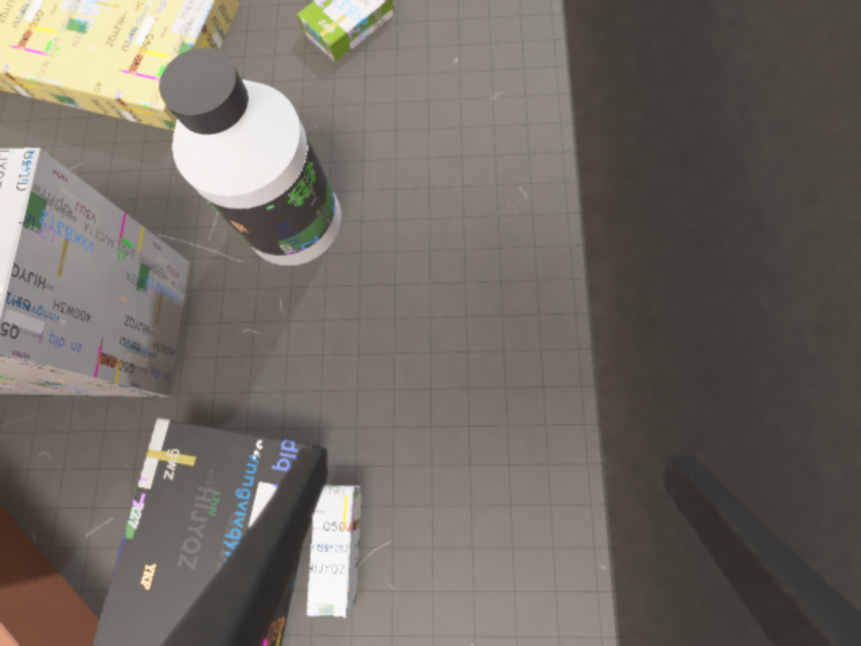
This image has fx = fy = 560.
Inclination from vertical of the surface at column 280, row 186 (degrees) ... 0
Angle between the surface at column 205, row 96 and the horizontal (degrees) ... 0
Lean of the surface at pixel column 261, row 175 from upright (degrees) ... 33
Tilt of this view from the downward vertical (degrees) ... 15
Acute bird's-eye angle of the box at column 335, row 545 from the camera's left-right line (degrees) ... 89
